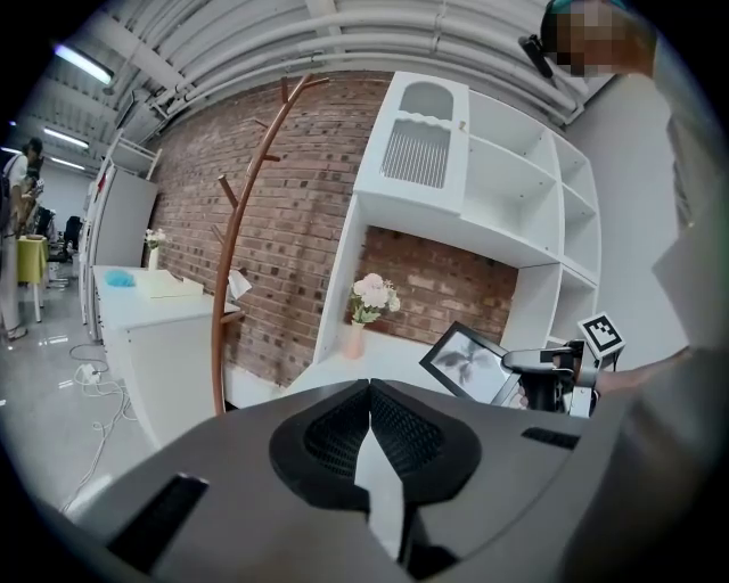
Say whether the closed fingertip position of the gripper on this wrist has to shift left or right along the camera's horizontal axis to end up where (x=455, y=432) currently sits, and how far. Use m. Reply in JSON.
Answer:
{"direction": "right", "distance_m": 0.025}

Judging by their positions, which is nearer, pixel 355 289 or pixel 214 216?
pixel 355 289

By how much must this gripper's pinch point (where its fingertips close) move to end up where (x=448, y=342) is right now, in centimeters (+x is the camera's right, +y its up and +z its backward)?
(14.8, -4.1, -19.7)

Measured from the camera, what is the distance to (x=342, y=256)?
47.1cm

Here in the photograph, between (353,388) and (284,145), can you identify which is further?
(284,145)

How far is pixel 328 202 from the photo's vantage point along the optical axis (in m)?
0.776

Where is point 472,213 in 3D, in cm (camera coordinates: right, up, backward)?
(45.5, 34.6, -64.2)

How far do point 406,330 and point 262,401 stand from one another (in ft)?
2.980

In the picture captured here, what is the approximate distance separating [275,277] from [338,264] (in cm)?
53.1

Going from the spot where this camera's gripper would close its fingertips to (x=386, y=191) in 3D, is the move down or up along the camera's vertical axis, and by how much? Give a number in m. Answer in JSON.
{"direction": "up", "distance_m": 0.328}

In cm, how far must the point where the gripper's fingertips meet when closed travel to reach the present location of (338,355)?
51.3

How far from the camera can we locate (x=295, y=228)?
799 millimetres

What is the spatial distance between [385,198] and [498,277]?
65.9 centimetres

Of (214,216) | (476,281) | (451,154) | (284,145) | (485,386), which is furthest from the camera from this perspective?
(214,216)

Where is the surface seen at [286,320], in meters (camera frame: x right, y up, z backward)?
(-0.408, -0.139, -0.822)

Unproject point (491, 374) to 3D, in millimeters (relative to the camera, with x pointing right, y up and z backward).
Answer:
(203, -132, -231)

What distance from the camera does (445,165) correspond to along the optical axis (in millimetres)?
408

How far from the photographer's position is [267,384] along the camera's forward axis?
0.837 metres

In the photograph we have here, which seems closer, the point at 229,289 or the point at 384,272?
the point at 384,272

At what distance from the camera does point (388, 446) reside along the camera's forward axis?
0.274 ft

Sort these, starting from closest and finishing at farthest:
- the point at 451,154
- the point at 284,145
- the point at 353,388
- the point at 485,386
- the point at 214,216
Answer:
the point at 353,388
the point at 485,386
the point at 451,154
the point at 284,145
the point at 214,216

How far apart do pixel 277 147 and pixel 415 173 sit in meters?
0.957

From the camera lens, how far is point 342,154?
759 millimetres

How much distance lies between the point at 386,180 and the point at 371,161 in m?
0.081

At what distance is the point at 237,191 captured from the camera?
0.834 metres

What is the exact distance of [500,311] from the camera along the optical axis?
71.2cm

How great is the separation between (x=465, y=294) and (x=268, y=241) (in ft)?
3.323
